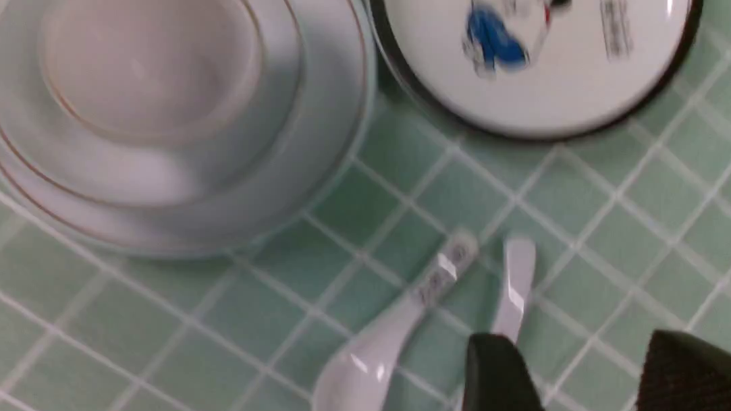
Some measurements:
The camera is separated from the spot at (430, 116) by 13.8 in.
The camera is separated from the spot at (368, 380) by 13.4 in.
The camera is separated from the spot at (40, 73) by 12.0 in.
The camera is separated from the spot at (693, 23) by 14.6 in.
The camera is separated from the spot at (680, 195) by 15.2 in.
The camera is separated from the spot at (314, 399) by 13.2 in.
